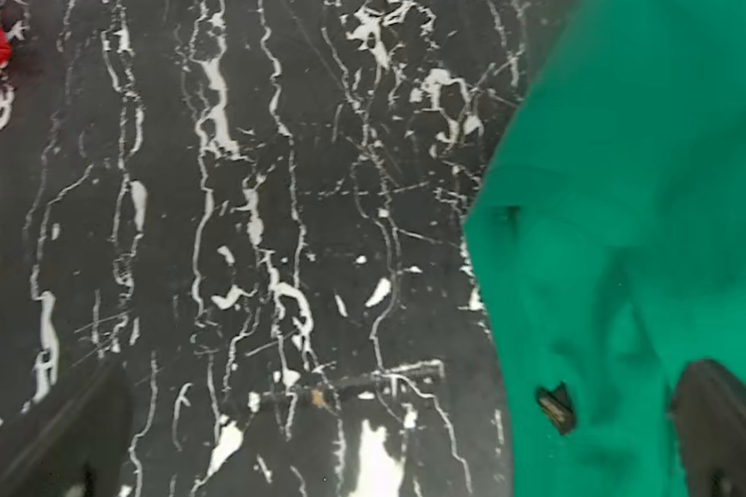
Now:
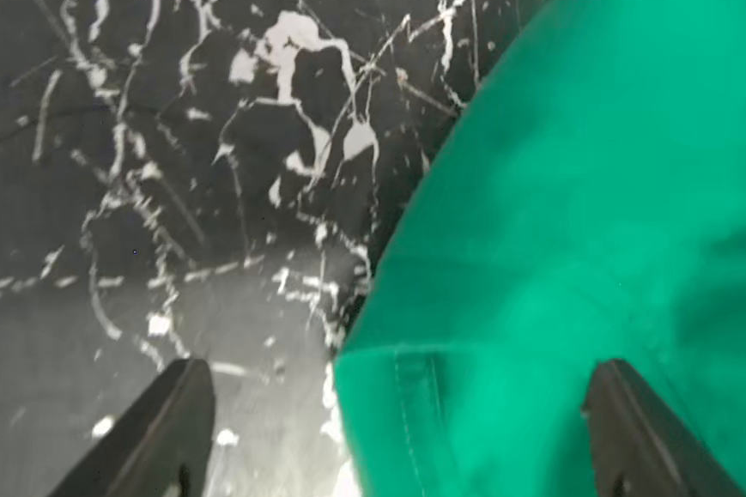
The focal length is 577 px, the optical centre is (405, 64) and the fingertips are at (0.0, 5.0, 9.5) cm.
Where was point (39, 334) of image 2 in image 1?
[336, 216]
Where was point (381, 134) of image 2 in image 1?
[483, 121]
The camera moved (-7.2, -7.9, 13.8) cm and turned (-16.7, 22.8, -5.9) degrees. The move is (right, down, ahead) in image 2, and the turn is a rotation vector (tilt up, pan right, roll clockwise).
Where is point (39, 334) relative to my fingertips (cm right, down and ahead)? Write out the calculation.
In image 1: (336, 216)
Lens distortion: small
With the camera's turn undone = (336, 216) rotated by (16.7, -22.8, 5.9) degrees = (74, 30)
Shift in y = 30 - 334 = -304 px
Pixels from centre = 30 - 64 = -34 px
Depth = (focal length · move down - pixels from centre · move ahead) / shift = (577 · (-7.9) - (-34) · 13.8) / (-304) = (-4558.3 - (-469.2)) / (-304) = -4089.1 / (-304) = 13.5 cm
Right of the camera ≈ -8.6 cm
Down from the camera ≈ 5.9 cm
From the fingertips = (right, down, depth) - fingertips = (-8.6, 5.9, 13.5) - (0.0, 5.0, 9.5) = (-8.6, 0.9, 4.0) cm
If I closed now, would that point be between the fingertips? no
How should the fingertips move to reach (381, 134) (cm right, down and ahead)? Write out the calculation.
In image 1: (483, 121)
Lens distortion: small
With the camera's turn undone = (483, 121) rotated by (16.7, -22.8, 5.9) degrees = (250, -56)
Shift in y = -56 - 134 = -190 px
Pixels from centre = -56 - 64 = -120 px
Depth = (focal length · move down - pixels from centre · move ahead) / shift = (577 · (-7.9) - (-120) · 13.8) / (-190) = (-4558.3 - (-1656)) / (-190) = -2902.3 / (-190) = 15.3 cm
Right of the camera ≈ -0.6 cm
Down from the camera ≈ 1.7 cm
From the fingertips = (right, down, depth) - fingertips = (-0.6, 1.7, 15.3) - (0.0, 5.0, 9.5) = (-0.6, -3.3, 5.8) cm
If I closed now, would that point be between the fingertips? no
